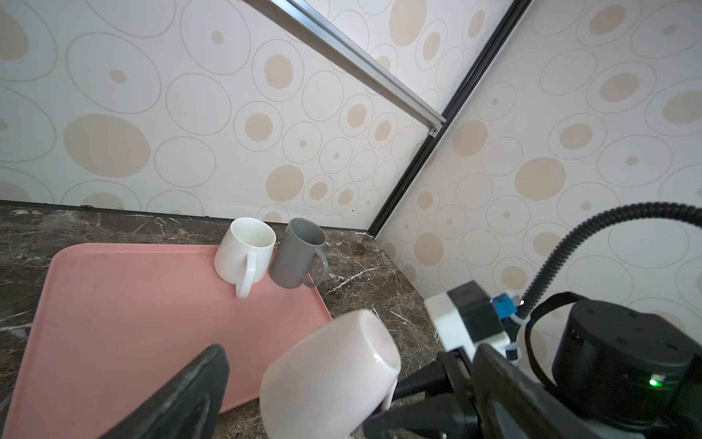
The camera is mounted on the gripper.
Is pixel column 429, row 258 nearer the camera than pixel column 350, row 316, or is it the reverse?
pixel column 350, row 316
Depth to pixel column 584, row 76, please. Answer in cm.
58.5 cm
Which object lies further away from the lens, pixel column 484, row 368 or pixel column 476, row 330?
pixel column 476, row 330
Does the camera see pixel column 236, row 370 at a greater distance than pixel column 451, row 381? True or false?
true
